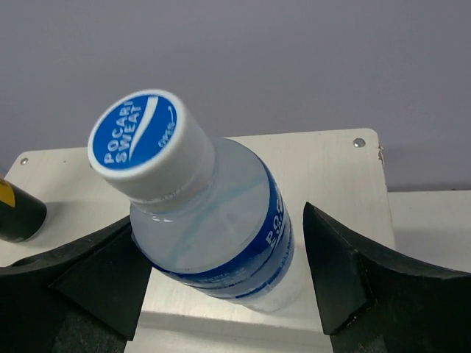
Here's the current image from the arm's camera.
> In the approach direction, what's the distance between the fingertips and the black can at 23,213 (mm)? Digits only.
87
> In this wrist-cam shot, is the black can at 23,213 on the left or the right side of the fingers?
left
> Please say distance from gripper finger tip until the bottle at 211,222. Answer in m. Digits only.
0.057
